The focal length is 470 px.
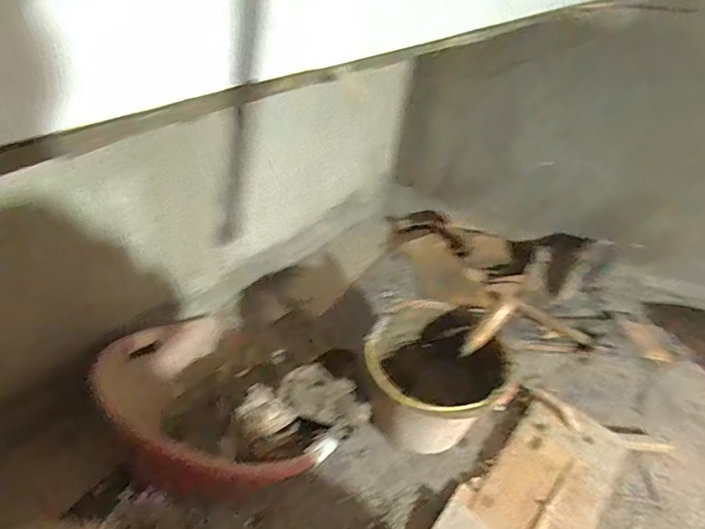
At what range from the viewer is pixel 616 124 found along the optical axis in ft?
3.580

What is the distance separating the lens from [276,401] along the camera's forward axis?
81.6 cm

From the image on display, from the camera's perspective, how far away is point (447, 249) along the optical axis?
54.76 inches

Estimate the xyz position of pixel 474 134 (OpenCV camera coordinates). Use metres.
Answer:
(0.368, -0.396, 1.449)

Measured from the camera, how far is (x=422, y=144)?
160.2 cm

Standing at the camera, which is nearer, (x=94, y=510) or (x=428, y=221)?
(x=94, y=510)

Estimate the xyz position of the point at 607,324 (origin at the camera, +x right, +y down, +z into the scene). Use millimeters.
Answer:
(653, 154, 1251)

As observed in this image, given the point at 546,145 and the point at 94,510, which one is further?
the point at 546,145

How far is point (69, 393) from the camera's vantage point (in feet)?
2.961

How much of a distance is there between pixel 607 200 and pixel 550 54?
0.470 meters

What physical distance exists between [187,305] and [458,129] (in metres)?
0.974

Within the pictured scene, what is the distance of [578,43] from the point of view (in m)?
0.965

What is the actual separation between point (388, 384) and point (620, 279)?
960 millimetres

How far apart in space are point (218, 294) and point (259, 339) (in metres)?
0.148

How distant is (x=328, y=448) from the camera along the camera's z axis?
2.558 ft

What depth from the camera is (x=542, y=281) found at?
51.28 inches

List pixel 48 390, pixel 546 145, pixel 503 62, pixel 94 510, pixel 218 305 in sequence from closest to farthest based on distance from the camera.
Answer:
1. pixel 94 510
2. pixel 48 390
3. pixel 218 305
4. pixel 503 62
5. pixel 546 145

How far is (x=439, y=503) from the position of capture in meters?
0.828

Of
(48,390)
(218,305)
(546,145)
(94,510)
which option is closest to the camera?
(94,510)

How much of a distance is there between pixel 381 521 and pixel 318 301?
1.902 feet

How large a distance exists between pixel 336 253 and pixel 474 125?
22.65 inches

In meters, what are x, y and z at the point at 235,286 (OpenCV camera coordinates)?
(-0.290, 0.055, 1.129)

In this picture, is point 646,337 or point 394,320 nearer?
point 394,320
